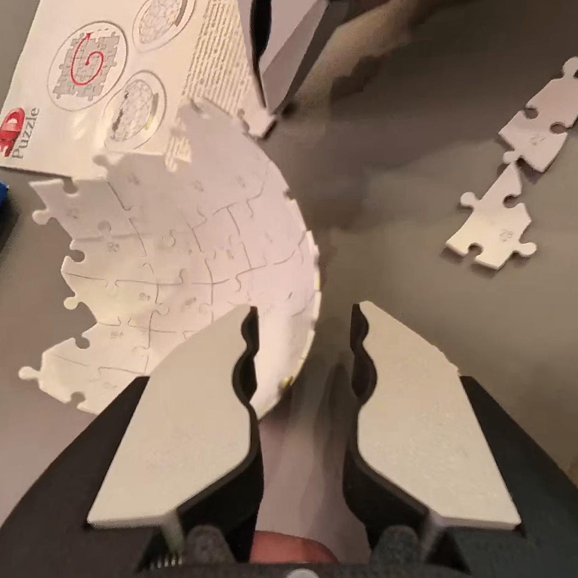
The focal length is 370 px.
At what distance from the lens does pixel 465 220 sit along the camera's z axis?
0.158m

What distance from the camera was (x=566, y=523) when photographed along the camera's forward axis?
5.4cm

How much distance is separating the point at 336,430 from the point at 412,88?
16.0 cm

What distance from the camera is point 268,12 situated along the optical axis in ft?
0.556

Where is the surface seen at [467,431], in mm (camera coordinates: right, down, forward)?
(37, 30, 72)

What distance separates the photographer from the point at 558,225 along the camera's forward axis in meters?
0.145

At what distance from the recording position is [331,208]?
0.181 m

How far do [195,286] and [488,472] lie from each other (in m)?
0.145

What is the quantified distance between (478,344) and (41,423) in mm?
232

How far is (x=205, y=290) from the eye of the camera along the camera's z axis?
0.178 meters

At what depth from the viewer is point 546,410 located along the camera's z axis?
12.8 centimetres

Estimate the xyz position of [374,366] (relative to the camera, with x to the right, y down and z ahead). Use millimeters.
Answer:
(22, 21, 92)

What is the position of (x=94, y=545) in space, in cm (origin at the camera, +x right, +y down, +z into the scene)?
(-3.0, 4.1, 5.5)

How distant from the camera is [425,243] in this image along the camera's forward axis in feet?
0.528

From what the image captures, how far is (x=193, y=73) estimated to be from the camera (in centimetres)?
23.4
